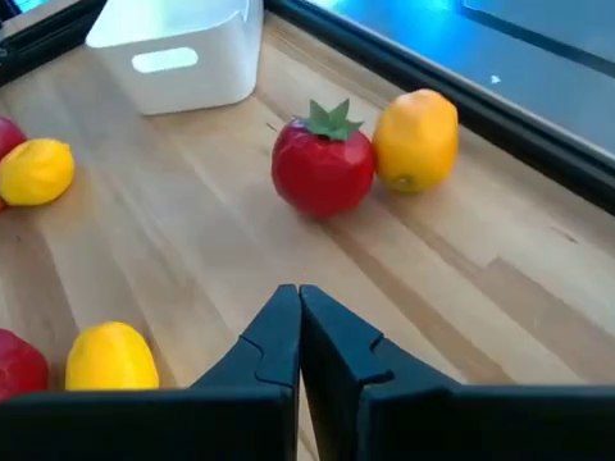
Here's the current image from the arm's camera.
> If someone meant to list the red fruit at <323, 161> and the orange fruit at <418, 135> from left to right but mistakenly went right to left, which would they name first, the red fruit at <323, 161> or the orange fruit at <418, 135>?
the orange fruit
> Would sliding the orange fruit at <418, 135> a little leftward in the image bring it nearer to the red fruit at <323, 161>?
yes
